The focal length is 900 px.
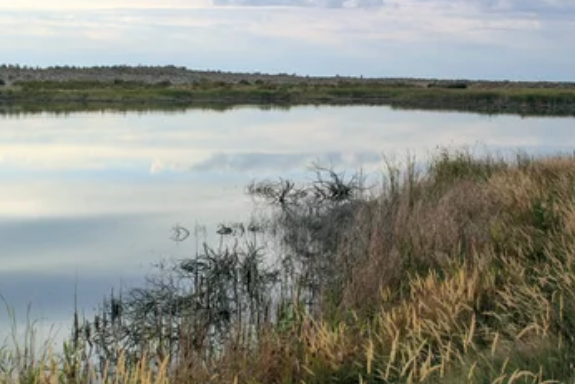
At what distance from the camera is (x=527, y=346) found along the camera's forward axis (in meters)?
7.24

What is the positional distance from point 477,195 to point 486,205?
66 cm

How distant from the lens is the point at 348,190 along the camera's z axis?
17.6 meters

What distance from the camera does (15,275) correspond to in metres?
12.7

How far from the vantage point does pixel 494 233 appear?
37.3ft

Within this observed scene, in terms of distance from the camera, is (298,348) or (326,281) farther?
(326,281)

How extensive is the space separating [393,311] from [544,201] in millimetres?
5511

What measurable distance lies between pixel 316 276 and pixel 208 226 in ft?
15.2

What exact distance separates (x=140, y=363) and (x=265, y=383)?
96 centimetres

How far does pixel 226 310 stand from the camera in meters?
10.6

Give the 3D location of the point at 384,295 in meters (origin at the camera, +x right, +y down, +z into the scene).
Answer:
(0.99, 1.05, 9.25)

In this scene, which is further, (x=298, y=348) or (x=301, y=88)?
(x=301, y=88)

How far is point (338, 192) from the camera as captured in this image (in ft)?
57.7

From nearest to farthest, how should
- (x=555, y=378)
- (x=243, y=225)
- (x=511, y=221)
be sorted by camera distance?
(x=555, y=378), (x=511, y=221), (x=243, y=225)

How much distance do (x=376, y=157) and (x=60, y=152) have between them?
9.81m

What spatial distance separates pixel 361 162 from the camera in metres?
24.3

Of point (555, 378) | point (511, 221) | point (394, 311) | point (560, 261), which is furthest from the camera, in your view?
point (511, 221)

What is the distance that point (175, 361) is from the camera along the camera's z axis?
23.9 ft

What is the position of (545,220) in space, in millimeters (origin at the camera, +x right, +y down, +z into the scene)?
(3419, 374, 11971)

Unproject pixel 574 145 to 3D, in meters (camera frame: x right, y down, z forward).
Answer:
(9.10, -1.48, 28.71)

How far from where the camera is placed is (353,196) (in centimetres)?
1745

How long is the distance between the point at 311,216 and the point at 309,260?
3.08 m

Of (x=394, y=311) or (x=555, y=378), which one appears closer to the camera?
(x=555, y=378)
